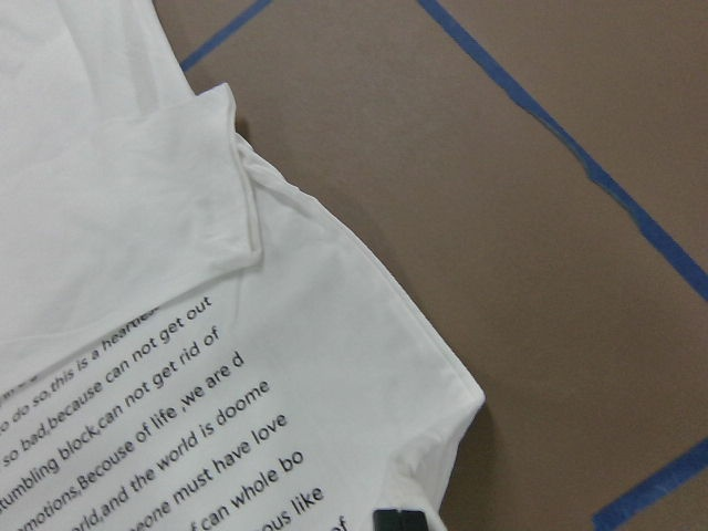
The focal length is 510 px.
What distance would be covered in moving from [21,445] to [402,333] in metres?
0.236

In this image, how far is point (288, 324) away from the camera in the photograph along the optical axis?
0.293m

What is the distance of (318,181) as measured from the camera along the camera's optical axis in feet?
1.079

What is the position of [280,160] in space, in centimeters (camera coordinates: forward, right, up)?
(33.9, -5.0, 6.8)

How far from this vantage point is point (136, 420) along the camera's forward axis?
296 mm

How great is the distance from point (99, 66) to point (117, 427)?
0.880ft

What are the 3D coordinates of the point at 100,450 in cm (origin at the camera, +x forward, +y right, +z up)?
(29.5, -14.8, -10.8)

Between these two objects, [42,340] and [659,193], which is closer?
[659,193]

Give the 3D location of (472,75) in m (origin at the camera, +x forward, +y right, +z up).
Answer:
(0.320, 0.074, 0.118)

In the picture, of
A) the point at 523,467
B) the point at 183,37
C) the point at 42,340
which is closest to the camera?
the point at 523,467

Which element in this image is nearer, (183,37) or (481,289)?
(481,289)

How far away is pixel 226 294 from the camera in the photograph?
0.304m

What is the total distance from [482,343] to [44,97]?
1.229ft

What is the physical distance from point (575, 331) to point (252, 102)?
0.255m

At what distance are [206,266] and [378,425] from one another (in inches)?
5.42

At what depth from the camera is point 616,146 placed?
0.287m

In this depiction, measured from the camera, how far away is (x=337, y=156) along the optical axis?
1.084 ft

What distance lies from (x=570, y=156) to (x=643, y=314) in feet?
0.314

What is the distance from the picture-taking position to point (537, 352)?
0.271 m

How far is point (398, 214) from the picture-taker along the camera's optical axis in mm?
309

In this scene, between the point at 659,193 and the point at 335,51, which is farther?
the point at 335,51

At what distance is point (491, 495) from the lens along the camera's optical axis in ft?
0.854

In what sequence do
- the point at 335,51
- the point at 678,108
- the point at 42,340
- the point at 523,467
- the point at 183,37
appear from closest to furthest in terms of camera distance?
1. the point at 523,467
2. the point at 678,108
3. the point at 42,340
4. the point at 335,51
5. the point at 183,37
